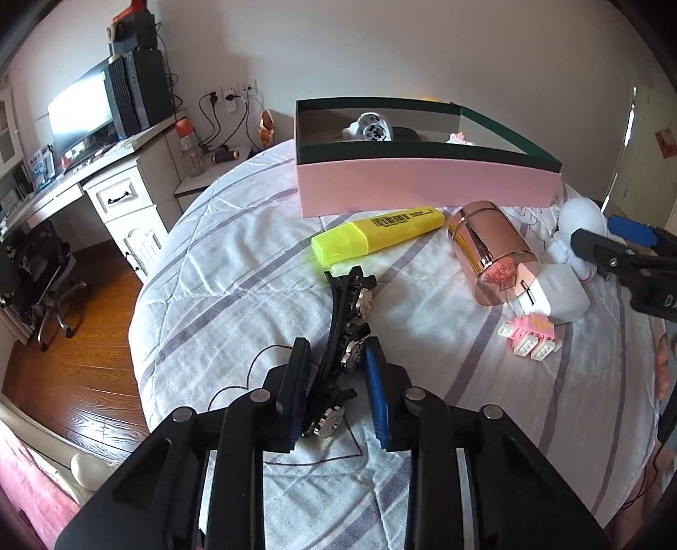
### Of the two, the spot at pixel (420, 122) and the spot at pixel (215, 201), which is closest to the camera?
the spot at pixel (215, 201)

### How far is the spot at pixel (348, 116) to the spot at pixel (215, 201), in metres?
0.248 meters

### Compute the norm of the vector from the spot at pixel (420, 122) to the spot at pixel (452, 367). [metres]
0.394 meters

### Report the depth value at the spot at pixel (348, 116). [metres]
0.343 meters

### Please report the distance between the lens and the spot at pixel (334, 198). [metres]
0.195 meters

